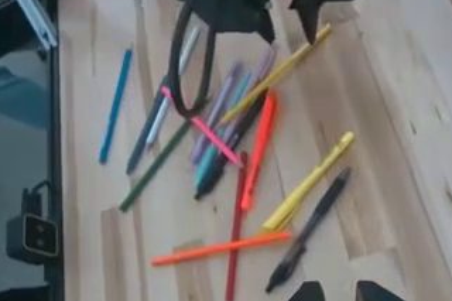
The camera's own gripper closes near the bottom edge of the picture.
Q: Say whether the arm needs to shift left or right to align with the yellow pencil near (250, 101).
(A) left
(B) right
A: (A) left
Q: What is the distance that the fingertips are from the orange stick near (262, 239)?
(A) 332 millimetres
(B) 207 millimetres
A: (A) 332 millimetres
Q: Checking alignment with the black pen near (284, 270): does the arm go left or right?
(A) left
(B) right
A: (A) left
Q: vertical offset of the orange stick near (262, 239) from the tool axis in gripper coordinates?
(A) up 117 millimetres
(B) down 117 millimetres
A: (B) down 117 millimetres
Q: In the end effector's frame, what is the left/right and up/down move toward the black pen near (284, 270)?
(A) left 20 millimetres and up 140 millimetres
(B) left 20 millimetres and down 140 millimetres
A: (B) left 20 millimetres and down 140 millimetres
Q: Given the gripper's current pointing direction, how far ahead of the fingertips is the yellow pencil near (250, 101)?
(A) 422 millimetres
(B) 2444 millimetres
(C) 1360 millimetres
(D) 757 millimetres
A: (A) 422 millimetres
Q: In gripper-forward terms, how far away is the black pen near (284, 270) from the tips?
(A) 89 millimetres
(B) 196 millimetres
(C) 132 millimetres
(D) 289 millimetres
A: (D) 289 millimetres
